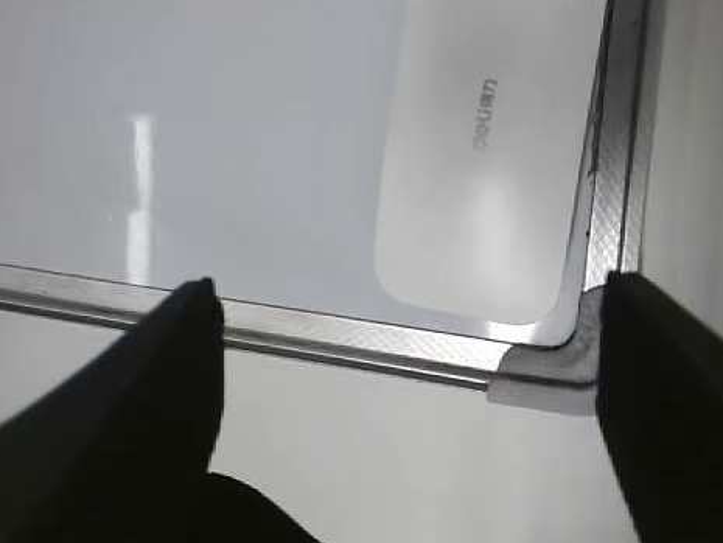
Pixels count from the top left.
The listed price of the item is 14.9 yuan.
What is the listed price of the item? The listed price is 14.9 yuan.
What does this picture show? A pale, rounded rectangular object with a logo lies near the corner of a metal-framed whiteboard, with dark gripper fingers at the sides.
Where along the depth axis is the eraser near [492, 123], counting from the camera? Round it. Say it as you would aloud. twenty-five centimetres
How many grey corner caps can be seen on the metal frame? There is one grey corner cap in view.
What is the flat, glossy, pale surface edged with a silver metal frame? It is a whiteboard.
